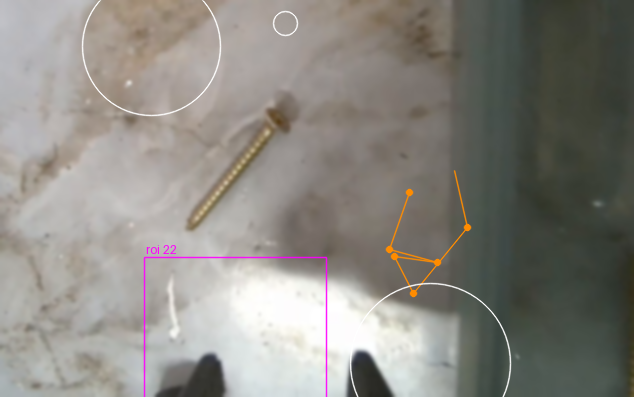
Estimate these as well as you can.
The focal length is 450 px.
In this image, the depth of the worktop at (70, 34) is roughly 111 mm.
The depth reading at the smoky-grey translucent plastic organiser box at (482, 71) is 95 mm.
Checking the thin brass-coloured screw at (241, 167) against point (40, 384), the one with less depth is the thin brass-coloured screw at (241, 167).
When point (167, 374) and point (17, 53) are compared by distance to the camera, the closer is point (17, 53).
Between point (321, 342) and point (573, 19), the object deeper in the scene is point (321, 342).
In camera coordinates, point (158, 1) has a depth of 104 mm.
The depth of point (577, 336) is 110 mm.
